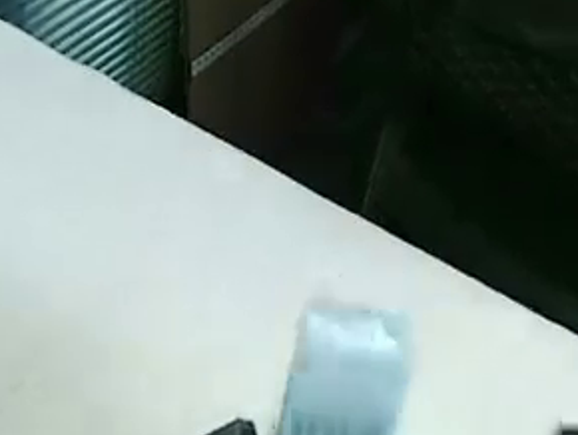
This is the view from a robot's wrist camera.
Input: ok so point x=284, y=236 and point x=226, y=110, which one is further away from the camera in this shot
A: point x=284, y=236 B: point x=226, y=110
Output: B
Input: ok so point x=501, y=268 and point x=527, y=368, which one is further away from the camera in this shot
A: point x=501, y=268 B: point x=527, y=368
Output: A
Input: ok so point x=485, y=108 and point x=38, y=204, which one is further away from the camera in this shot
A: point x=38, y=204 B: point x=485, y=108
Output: B
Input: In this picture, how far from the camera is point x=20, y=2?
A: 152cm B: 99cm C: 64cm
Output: B
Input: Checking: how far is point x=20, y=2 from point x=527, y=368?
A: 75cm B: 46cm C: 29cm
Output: A
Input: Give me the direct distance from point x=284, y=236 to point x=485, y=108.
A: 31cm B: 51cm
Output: A
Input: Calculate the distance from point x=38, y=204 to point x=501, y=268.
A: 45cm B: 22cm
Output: A
